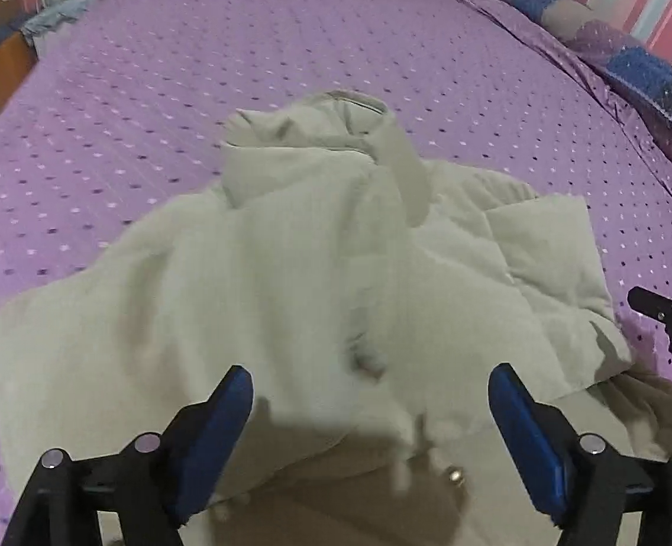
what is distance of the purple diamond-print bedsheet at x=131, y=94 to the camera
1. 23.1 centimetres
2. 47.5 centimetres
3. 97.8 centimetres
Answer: 2.
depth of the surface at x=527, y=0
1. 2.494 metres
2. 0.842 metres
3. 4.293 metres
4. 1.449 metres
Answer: 2.
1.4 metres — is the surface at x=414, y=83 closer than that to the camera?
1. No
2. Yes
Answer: 2.
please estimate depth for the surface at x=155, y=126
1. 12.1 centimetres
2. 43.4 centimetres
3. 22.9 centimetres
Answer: 2.
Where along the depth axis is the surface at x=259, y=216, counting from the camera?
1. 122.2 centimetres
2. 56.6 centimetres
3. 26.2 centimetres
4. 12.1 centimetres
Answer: 3.
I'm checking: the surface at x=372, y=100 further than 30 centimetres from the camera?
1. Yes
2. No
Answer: 1.
